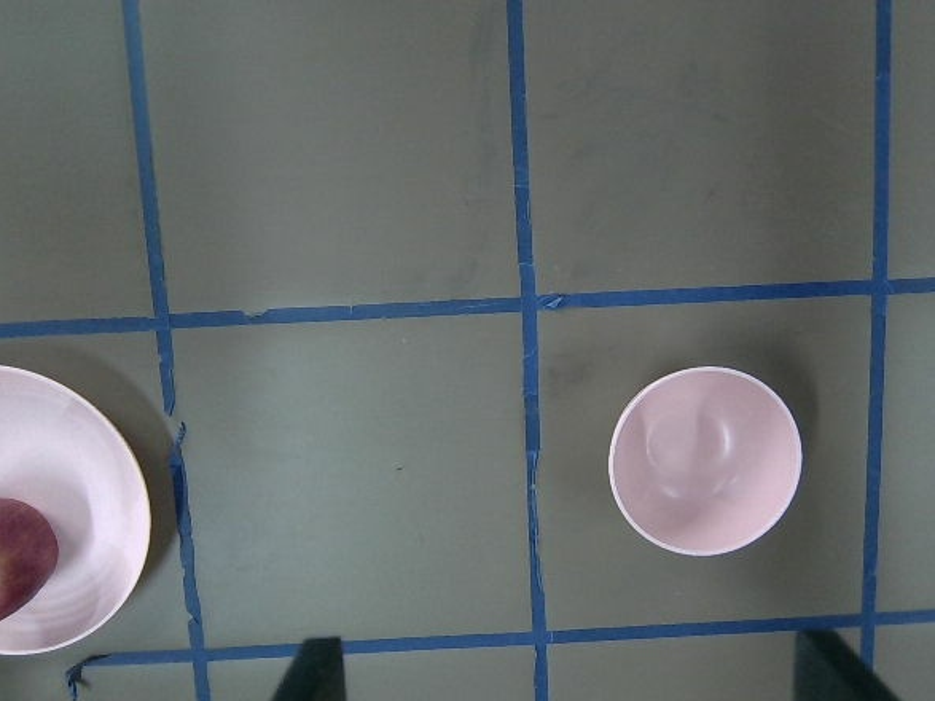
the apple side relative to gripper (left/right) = left
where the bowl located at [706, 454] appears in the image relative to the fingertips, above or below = above
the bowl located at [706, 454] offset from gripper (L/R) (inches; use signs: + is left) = -4.7
